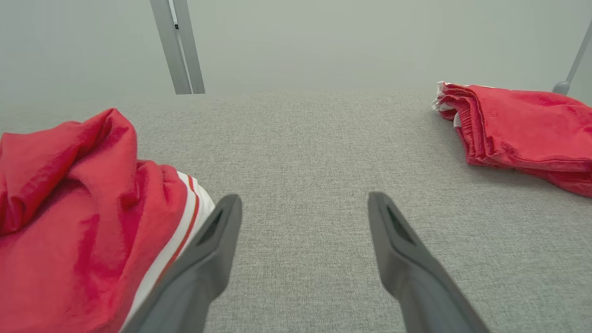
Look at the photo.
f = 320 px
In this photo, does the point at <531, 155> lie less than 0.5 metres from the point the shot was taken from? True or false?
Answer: True
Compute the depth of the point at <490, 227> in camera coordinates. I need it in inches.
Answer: About 9.2 inches
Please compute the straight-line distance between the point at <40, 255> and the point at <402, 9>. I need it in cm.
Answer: About 79.7 centimetres
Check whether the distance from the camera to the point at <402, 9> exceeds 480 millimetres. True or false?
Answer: True
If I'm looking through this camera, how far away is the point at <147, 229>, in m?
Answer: About 0.170 metres
